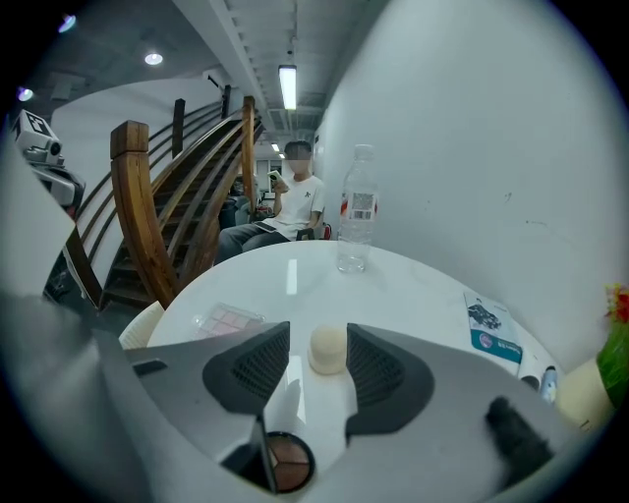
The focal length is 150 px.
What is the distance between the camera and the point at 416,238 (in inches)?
18.58

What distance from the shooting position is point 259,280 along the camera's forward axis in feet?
0.843

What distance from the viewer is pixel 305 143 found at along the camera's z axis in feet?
3.027

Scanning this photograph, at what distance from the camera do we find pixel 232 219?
173.3cm

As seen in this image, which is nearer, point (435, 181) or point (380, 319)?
point (380, 319)

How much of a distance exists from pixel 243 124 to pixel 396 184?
247.6 centimetres

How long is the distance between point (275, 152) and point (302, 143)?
3.714 metres

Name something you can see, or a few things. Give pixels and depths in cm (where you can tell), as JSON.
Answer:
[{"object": "round brown compact", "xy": [283, 462]}, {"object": "small cream makeup puff", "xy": [329, 349], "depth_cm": 11.0}]

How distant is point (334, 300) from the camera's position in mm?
223

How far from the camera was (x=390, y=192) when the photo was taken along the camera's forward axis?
61.2 cm

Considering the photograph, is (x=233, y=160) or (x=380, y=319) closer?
(x=380, y=319)

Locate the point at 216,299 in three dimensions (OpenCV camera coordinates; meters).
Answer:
(-0.164, 0.077, 0.204)

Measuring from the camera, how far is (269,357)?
0.264 feet

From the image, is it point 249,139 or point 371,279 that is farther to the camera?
point 249,139

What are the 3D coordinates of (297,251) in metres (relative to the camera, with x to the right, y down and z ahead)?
(-0.055, 0.000, 0.371)

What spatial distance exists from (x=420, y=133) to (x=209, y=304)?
0.752 m

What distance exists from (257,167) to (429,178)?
4.665 metres

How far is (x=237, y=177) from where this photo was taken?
219.0 cm
